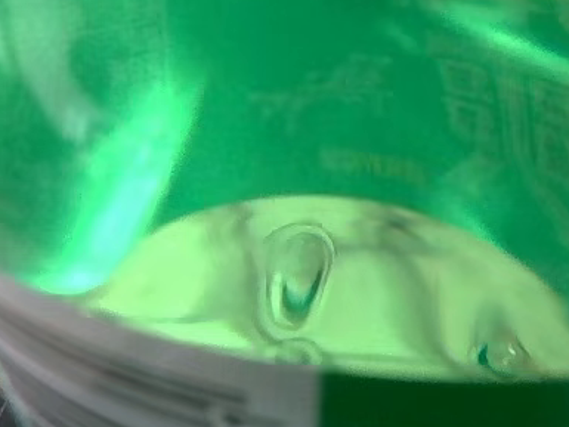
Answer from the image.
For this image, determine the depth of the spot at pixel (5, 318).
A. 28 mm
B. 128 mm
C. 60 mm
C. 60 mm
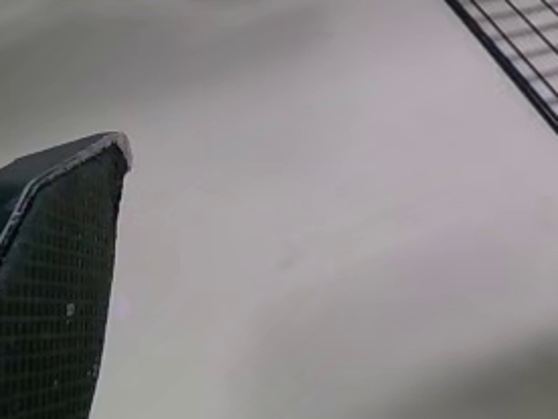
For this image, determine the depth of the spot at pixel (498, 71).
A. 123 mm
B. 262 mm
B. 262 mm
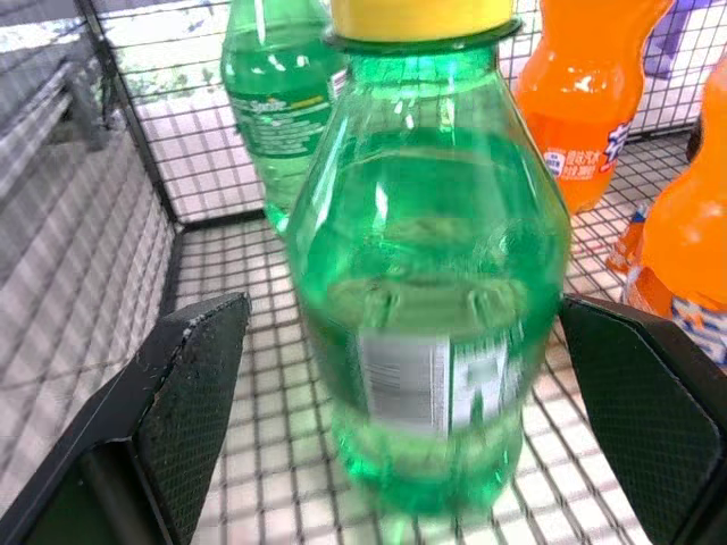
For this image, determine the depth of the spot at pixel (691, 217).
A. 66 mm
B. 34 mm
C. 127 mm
C. 127 mm
